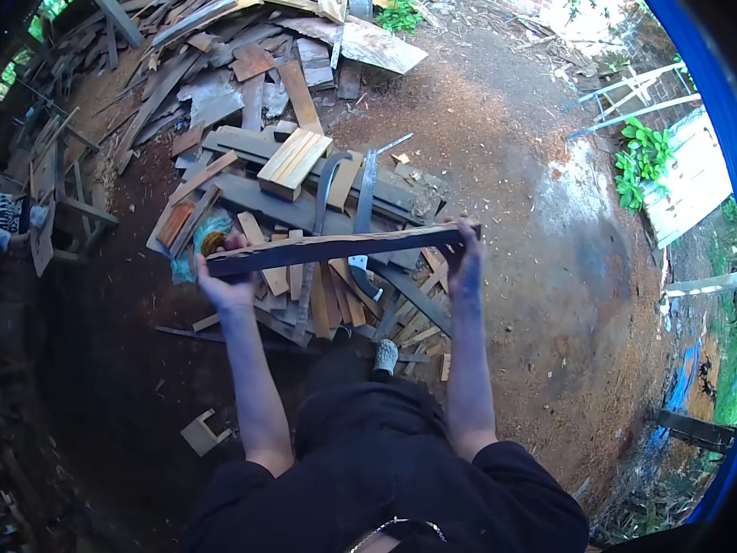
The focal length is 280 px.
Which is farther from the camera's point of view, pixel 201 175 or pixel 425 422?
pixel 201 175

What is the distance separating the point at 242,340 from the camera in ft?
1.33

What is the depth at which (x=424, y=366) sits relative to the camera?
1542 mm

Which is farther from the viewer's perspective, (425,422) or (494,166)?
(494,166)

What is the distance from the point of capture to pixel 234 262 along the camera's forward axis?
1.395 feet

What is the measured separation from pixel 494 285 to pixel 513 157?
0.99 m

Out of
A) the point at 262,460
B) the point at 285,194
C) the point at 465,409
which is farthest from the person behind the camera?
the point at 285,194

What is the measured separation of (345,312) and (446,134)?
151.4 centimetres

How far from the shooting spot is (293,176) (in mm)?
862

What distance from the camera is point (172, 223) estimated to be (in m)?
0.90

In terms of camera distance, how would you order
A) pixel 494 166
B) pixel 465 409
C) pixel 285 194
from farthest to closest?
1. pixel 494 166
2. pixel 285 194
3. pixel 465 409

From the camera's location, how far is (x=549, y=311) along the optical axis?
1681 millimetres

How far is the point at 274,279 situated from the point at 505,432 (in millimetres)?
1771

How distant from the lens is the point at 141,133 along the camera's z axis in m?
1.61

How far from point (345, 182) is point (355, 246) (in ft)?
1.76

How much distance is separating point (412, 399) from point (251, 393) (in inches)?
13.66

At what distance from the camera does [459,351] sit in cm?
44.4

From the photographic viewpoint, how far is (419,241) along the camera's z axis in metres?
0.47

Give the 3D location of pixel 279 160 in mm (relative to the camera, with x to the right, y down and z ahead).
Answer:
(-297, -401, 874)

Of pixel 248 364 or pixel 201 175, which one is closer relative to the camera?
pixel 248 364

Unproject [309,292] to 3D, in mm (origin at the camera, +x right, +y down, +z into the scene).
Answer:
(-180, 51, 857)

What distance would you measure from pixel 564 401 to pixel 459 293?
196.4 cm

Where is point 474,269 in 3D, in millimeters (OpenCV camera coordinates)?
(176, -12, 445)
